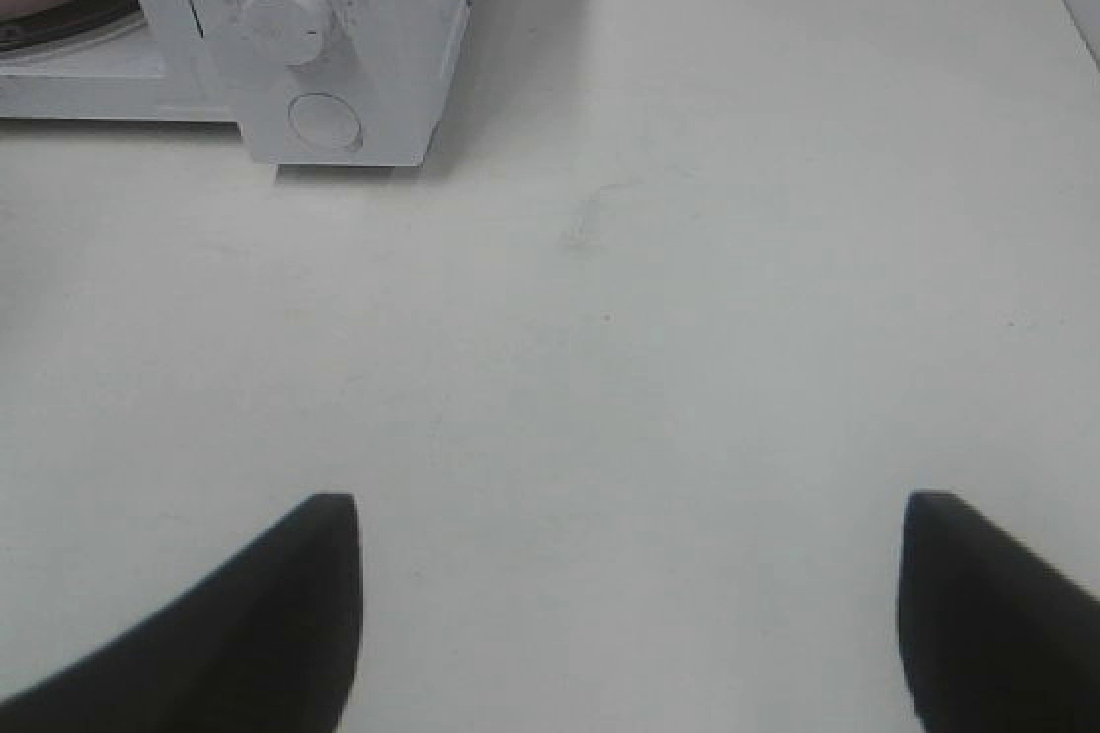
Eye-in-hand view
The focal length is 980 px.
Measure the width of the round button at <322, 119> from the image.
0.034 m
